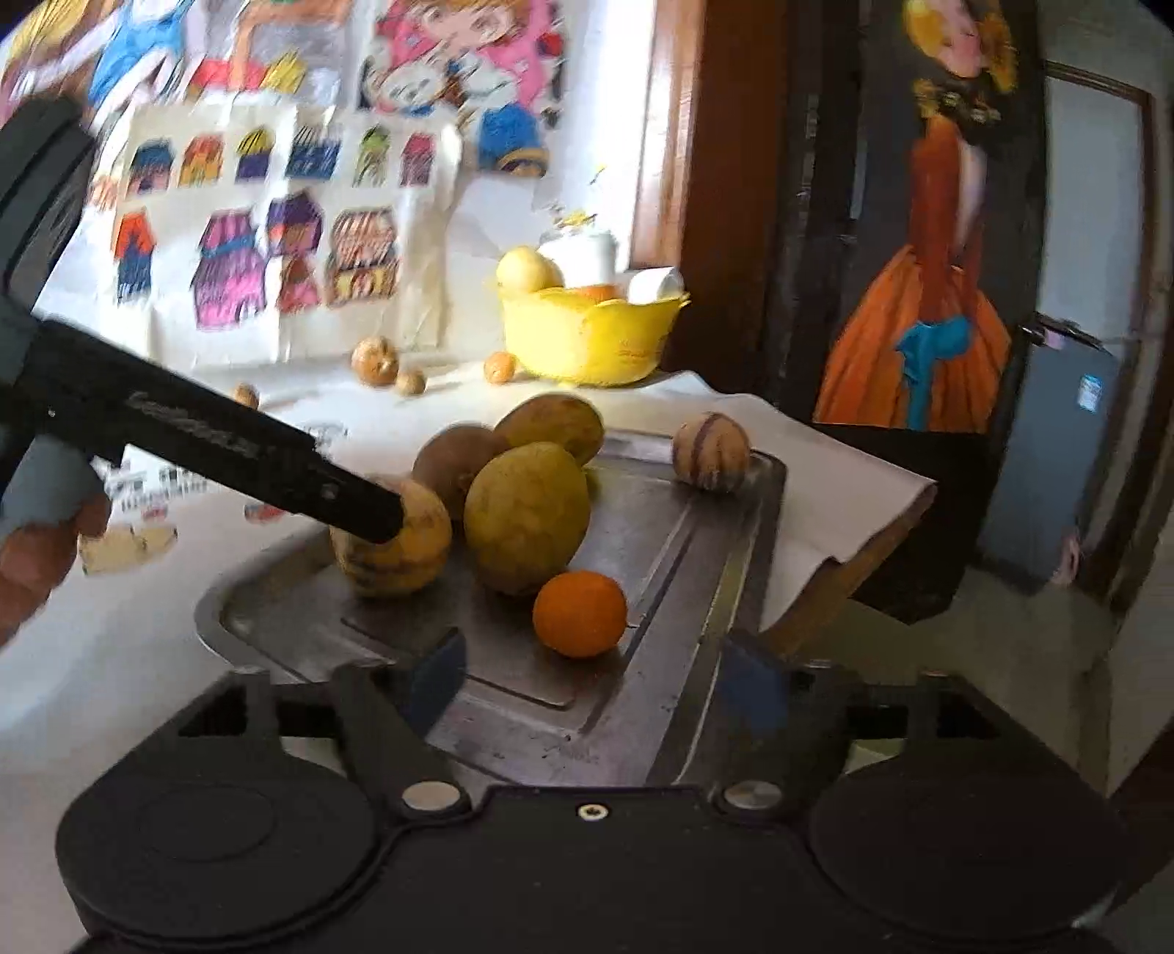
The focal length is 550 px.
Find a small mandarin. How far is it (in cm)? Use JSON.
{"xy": [579, 613], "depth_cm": 18.2}
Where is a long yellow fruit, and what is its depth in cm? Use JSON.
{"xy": [524, 517], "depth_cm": 21.2}
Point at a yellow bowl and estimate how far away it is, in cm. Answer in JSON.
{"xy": [594, 337], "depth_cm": 50.8}
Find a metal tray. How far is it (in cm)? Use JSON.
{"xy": [733, 586], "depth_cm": 22.0}
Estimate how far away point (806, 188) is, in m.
0.672
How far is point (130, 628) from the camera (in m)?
0.170
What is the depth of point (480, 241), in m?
0.575
